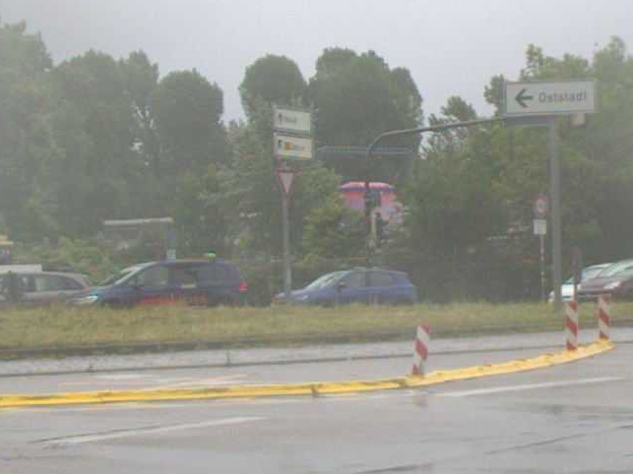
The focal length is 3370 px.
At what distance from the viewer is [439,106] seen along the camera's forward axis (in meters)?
45.6

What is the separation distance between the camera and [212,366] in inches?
1314

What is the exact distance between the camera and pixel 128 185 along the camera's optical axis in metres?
35.1

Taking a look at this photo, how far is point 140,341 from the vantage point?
35.4 meters

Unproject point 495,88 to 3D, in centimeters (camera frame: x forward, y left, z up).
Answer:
(4533, -241, 198)

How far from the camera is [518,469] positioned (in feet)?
149

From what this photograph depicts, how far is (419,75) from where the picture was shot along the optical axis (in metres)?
45.1

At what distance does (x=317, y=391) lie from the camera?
2876 centimetres

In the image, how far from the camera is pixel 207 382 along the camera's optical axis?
3061cm

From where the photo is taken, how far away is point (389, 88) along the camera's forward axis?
45601 millimetres
